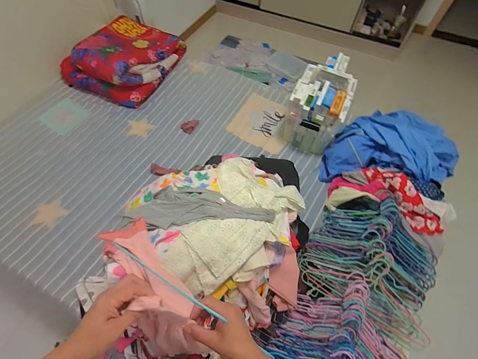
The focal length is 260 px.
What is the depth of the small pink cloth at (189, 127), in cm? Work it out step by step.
Opposite edges: (180, 126), (197, 126)
Actual size ≈ 9.1 cm
Size in pixels = 197 − 180 = 17 px
Distance from the camera = focal length × actual size / size in pixels = 260 × 9.1 / 17 = 139.2 cm
